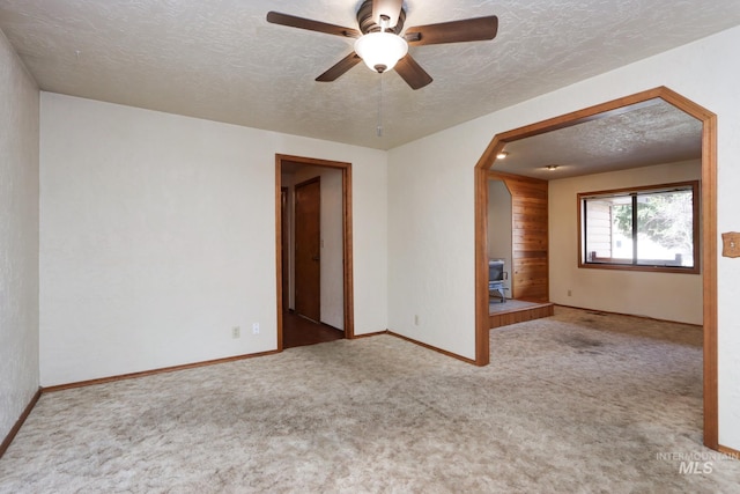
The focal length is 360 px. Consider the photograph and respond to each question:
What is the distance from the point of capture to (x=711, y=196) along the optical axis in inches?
82.4

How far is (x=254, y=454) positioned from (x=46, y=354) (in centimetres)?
212

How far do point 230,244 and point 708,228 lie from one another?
3.73 m

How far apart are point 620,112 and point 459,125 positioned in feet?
4.72

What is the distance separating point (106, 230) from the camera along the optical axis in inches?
122

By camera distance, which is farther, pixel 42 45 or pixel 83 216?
pixel 83 216

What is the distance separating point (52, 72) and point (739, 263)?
4.50 meters

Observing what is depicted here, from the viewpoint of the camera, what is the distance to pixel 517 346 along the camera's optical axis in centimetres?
417

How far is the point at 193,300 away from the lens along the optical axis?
348cm

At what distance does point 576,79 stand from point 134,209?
376 centimetres

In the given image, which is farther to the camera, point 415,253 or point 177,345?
point 415,253

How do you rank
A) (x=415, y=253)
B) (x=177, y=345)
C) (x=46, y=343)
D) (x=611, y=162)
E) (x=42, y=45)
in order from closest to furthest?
(x=42, y=45) → (x=46, y=343) → (x=177, y=345) → (x=415, y=253) → (x=611, y=162)

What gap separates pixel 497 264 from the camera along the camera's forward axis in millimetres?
6184

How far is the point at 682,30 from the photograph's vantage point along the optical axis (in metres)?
2.03

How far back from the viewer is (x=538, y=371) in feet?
10.9

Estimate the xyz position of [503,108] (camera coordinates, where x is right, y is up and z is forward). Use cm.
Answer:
(120, 124, 324)

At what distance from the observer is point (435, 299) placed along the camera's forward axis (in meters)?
4.03

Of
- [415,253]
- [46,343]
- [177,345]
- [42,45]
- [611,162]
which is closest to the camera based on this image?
[42,45]

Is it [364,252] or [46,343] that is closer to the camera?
[46,343]

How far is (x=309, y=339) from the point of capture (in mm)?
4477

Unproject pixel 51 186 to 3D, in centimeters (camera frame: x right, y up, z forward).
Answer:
(-256, 48, 290)

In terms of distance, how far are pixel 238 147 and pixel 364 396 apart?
2.71 meters

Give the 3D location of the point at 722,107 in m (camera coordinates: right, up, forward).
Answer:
(1.99, 0.79, 2.05)
